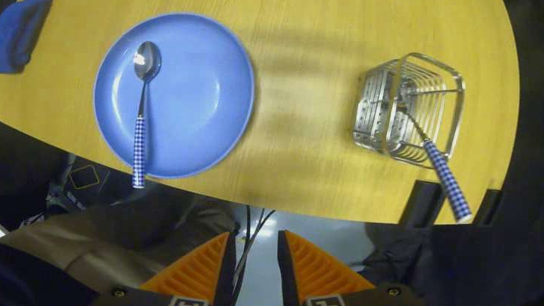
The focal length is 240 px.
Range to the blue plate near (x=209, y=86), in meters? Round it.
0.27
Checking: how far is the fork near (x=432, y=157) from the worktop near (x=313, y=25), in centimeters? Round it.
22
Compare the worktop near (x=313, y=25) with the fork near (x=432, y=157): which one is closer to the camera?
fork
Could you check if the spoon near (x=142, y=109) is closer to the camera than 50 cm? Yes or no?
yes
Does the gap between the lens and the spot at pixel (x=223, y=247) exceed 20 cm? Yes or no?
no
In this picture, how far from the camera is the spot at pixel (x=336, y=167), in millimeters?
295
